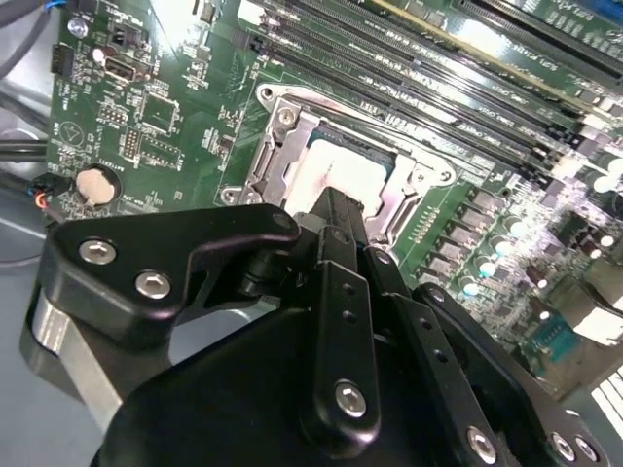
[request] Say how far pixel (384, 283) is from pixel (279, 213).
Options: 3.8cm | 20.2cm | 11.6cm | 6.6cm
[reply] 3.8cm
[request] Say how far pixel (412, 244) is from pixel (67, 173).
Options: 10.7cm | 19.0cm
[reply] 19.0cm
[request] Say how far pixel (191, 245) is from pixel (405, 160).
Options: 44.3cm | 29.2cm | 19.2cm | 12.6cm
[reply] 12.6cm
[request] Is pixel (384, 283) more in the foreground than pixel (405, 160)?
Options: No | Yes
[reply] Yes
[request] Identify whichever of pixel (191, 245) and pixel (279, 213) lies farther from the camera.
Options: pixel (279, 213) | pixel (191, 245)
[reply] pixel (279, 213)
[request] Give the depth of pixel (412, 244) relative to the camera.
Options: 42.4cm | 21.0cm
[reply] 21.0cm
